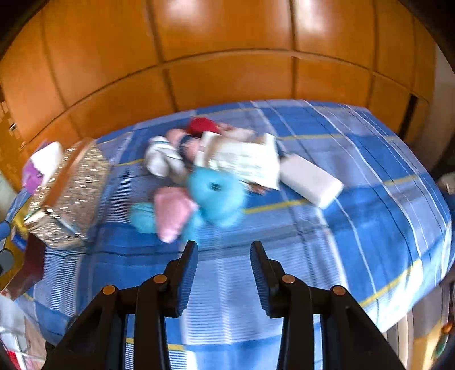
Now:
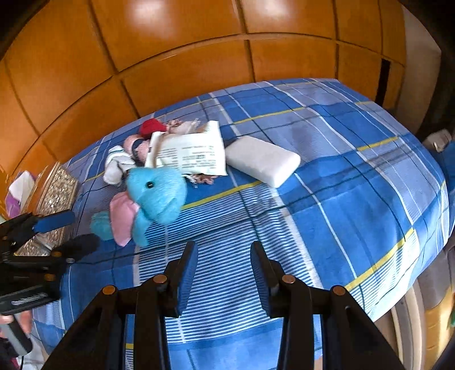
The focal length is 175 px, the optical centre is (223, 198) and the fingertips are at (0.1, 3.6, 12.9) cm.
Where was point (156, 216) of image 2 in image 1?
[215, 218]
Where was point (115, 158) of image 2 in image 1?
[161, 150]
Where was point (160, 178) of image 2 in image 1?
[226, 182]
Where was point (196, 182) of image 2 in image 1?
[249, 190]
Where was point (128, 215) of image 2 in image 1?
[180, 212]
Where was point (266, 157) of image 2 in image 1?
[315, 179]
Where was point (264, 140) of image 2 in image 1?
[310, 161]
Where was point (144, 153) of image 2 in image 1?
[194, 150]
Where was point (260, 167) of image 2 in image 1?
[309, 187]
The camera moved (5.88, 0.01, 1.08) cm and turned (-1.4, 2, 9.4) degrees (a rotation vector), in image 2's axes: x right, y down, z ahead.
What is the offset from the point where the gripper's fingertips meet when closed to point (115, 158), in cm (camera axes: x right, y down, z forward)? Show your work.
In image 1: (161, 150)
Lens distortion: too large to triangulate
Estimated depth ≈ 25.5 cm
Right of the camera ≈ -18.6 cm
Down from the camera ≈ -6.8 cm
From the fingertips = (right, down, depth) - fingertips = (-18.6, -6.8, 25.5) - (0.1, 3.6, 12.9) = (-18.7, -10.4, 12.6) cm
Between the fingers? no
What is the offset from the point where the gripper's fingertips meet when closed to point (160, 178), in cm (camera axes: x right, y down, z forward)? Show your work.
In image 1: (226, 182)
Lens distortion: small
Corrected for the turn = (226, 182) rotated by (1.4, -2, -9.4) degrees = (217, 178)
Parallax in x = 217 - 160 = 57 px
Pixels from centre = 217 - 223 = -6 px
Depth = (focal length · move right - pixels from centre · move ahead) / parallax = (175 · 5.88 - (-6) · 1.08) / 57 = (1029 - (-6.48)) / 57 = 1035.48 / 57 = 18.2 cm
Right of the camera ≈ -6.9 cm
Down from the camera ≈ -2.3 cm
From the fingertips = (right, down, depth) - fingertips = (-6.9, -2.3, 18.2) - (0.1, 3.6, 12.9) = (-7.0, -5.9, 5.3) cm
Between the fingers? no
